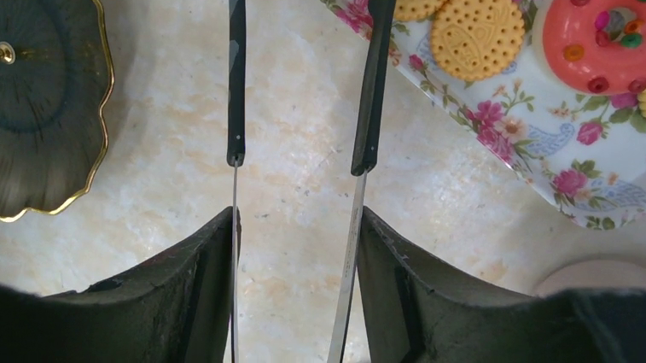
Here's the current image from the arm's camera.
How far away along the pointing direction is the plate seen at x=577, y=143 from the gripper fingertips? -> I'd say 6.5 cm.
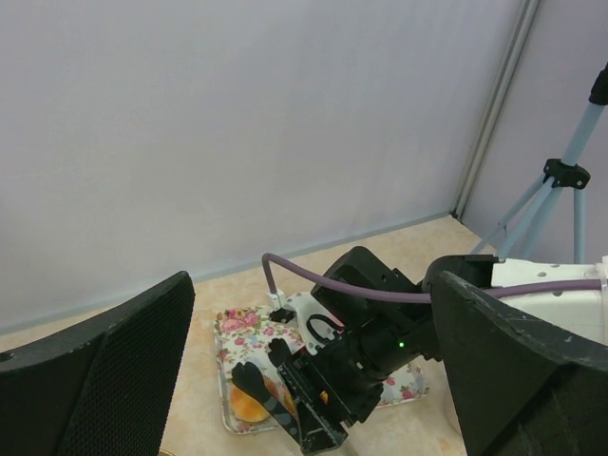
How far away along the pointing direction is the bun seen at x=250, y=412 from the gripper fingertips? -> I'd say 7.4 cm.
